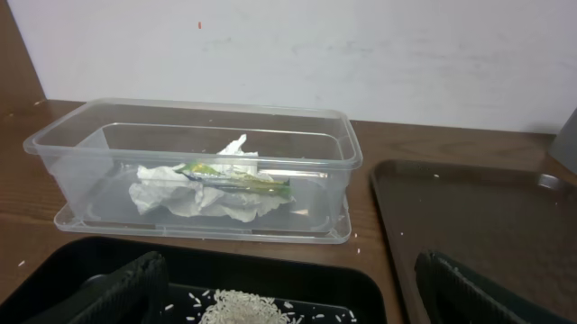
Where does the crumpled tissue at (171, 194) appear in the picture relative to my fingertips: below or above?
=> Above
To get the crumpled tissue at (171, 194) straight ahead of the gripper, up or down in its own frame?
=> Down
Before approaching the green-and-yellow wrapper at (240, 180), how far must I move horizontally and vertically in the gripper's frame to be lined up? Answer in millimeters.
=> 49 millimetres left; 68 millimetres down
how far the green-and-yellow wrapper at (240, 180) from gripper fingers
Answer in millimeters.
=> 195 millimetres
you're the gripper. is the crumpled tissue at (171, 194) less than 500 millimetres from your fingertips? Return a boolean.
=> True
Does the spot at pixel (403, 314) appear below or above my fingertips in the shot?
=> Below
